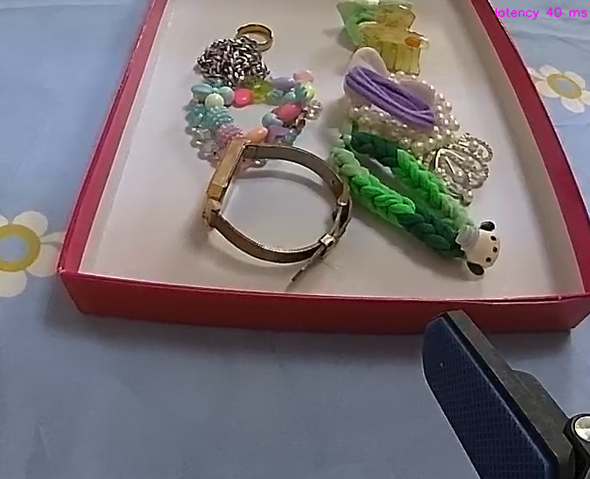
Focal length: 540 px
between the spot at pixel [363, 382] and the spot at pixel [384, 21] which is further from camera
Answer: the spot at pixel [384, 21]
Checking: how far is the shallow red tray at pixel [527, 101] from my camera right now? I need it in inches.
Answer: around 10.6 in
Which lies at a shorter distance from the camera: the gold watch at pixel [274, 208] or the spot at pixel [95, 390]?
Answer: the spot at pixel [95, 390]
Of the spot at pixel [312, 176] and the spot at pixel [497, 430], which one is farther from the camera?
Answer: the spot at pixel [312, 176]
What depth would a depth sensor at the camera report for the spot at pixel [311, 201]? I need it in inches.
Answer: around 9.5 in
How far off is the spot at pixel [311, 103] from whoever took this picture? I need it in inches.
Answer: around 10.8 in
